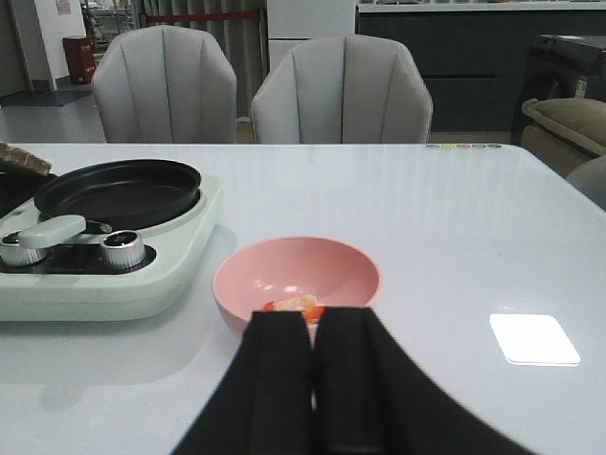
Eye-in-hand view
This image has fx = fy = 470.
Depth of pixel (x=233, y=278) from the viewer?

About 386 mm from the camera.

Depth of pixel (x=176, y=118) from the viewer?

About 1775 mm from the camera.

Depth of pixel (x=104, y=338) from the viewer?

About 395 mm from the camera.

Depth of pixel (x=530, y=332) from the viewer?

About 397 mm from the camera.

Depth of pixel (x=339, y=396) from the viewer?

About 86 mm from the camera.

